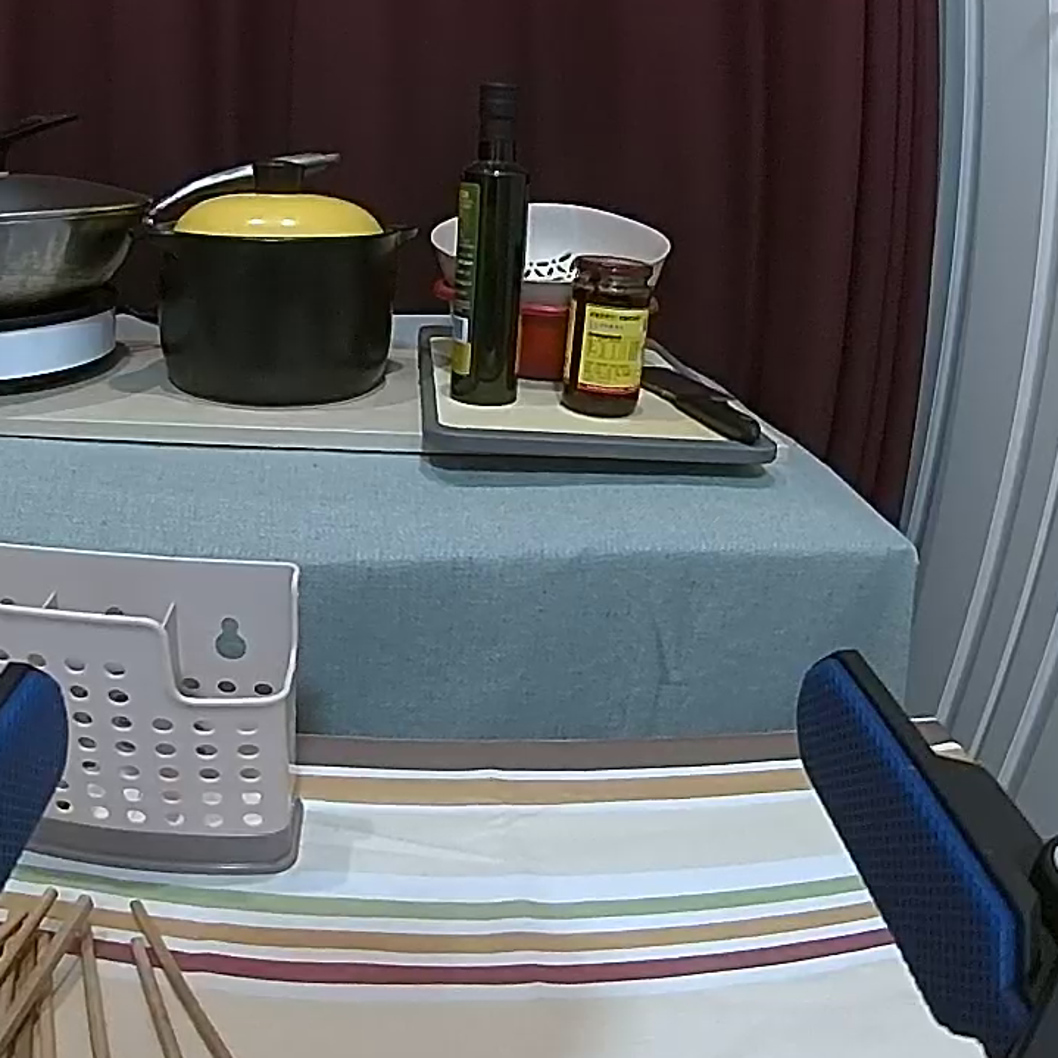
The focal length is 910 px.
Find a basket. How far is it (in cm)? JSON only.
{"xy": [121, 626], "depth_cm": 36.0}
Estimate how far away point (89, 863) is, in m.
0.393
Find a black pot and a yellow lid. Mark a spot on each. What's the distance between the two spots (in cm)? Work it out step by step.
Black pot: pixel (259, 321), depth ≈ 74.5 cm
Yellow lid: pixel (236, 214), depth ≈ 73.8 cm
Difference across the image ≈ 9.4 cm
Depth difference = 74.5 − 73.8 = 0.7 cm
Distance = √(difference across the image² + depth difference²) = √(9.4² + 0.7²) = 9.4 cm
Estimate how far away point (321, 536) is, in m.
0.630
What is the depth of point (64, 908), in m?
0.360
